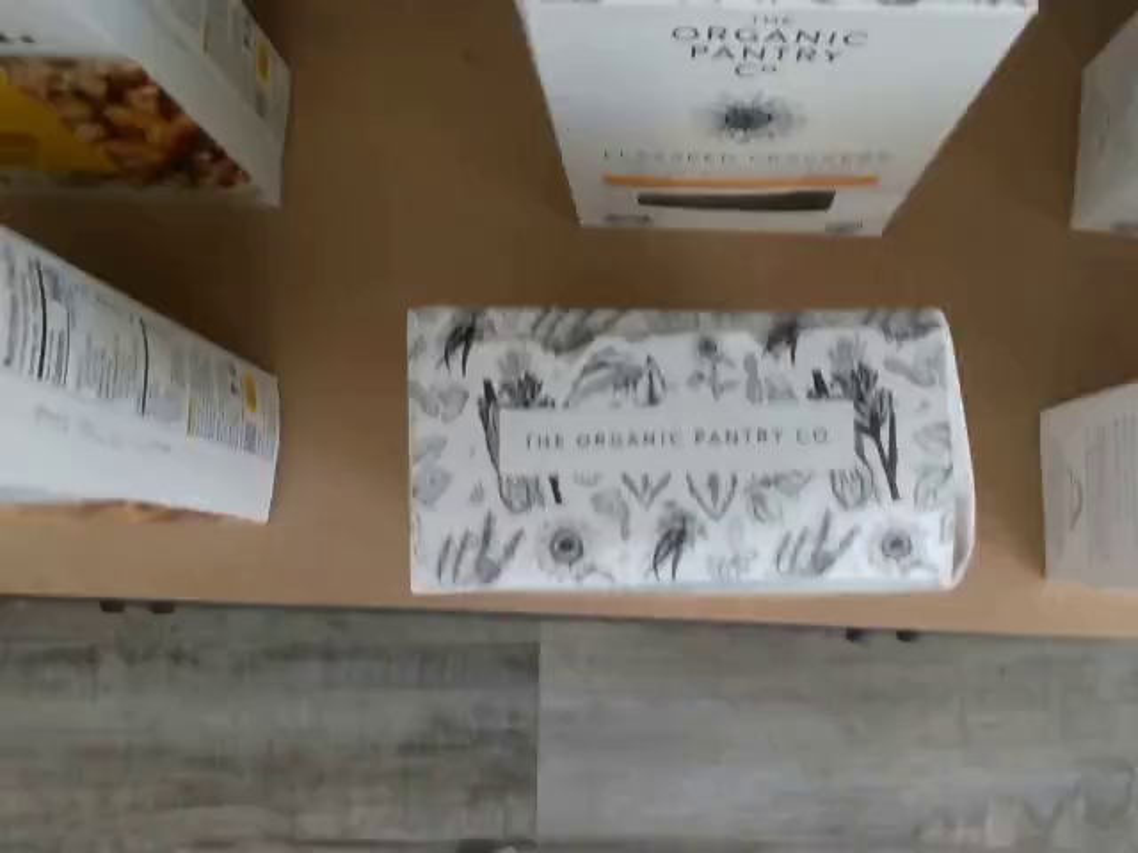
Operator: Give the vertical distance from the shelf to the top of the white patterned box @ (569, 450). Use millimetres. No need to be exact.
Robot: About 193 millimetres.
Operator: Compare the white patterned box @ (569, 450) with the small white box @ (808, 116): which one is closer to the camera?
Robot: The white patterned box.
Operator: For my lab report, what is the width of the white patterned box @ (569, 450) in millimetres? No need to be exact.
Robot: About 62 millimetres.
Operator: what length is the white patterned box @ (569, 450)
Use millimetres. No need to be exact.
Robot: About 121 millimetres.
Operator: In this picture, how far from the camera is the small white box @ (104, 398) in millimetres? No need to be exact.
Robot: About 284 millimetres.
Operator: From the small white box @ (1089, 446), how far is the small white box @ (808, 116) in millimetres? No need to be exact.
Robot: About 154 millimetres.
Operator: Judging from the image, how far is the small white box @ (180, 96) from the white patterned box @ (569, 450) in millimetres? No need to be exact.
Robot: About 198 millimetres.
